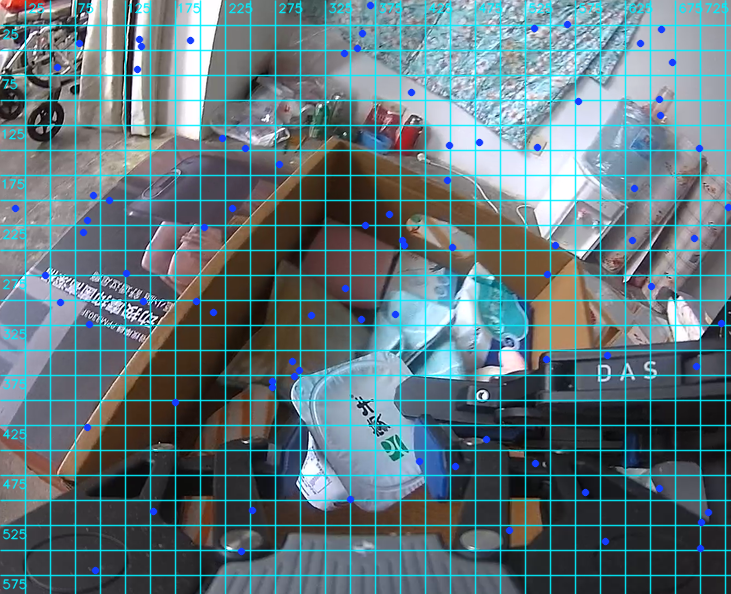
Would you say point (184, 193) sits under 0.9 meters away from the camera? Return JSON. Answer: {"estimate": true}
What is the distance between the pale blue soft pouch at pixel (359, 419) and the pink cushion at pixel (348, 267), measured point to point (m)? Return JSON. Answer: {"estimate_m": 0.257}
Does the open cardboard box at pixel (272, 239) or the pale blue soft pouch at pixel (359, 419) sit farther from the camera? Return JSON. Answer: {"estimate": "open cardboard box"}
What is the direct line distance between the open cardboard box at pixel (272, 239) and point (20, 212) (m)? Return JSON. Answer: {"estimate_m": 1.146}
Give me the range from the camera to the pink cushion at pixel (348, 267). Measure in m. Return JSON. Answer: {"estimate_m": 0.399}
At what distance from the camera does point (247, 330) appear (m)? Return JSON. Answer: {"estimate_m": 0.326}
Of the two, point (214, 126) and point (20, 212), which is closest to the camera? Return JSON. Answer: {"estimate": "point (20, 212)"}
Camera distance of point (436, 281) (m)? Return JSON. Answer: {"estimate_m": 0.432}
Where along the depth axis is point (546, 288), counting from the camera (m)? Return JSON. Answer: {"estimate_m": 0.428}
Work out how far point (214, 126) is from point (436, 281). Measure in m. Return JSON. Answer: {"estimate_m": 1.322}
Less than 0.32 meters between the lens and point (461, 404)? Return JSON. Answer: {"estimate": true}
